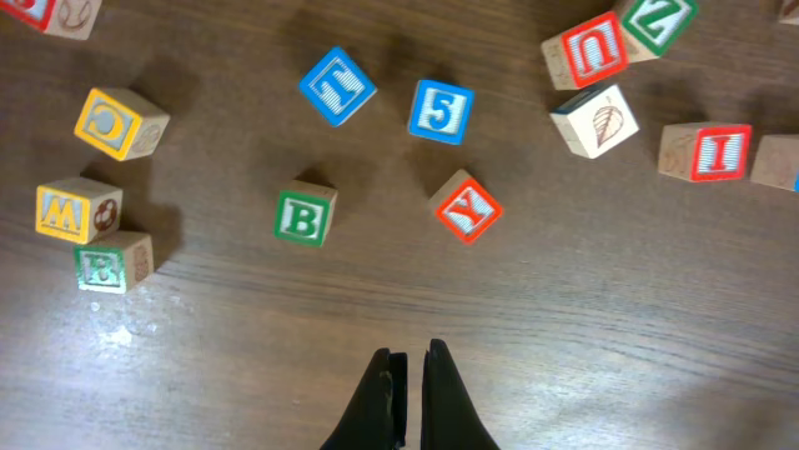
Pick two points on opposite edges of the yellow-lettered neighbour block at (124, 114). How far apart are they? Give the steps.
True span ≈ 3.8 cm
Edge pixels: (106, 152), (135, 94)
Span in pixels = √((135 - 106)² + (152 - 94)²) = 65 px
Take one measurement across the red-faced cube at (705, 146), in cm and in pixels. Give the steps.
True span ≈ 3.3 cm
Edge pixels: (705, 123), (705, 181)
Span in pixels = 181 - 123 = 58 px
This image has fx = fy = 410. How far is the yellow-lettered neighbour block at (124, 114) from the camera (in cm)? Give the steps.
Depth = focal length × true span / span in pixels = 410 × 3.8 / 65 = 24.0 cm
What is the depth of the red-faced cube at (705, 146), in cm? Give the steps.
Depth = focal length × true span / span in pixels = 410 × 3.3 / 58 = 23.3 cm
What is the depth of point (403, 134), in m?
0.254
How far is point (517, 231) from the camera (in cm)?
27.4
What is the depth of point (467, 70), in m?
0.243
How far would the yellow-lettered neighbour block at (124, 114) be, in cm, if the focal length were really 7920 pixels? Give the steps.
Depth = focal length × true span / span in pixels = 7920 × 3.8 / 65 = 463.0 cm
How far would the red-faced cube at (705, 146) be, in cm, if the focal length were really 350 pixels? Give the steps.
Depth = focal length × true span / span in pixels = 350 × 3.3 / 58 = 19.9 cm
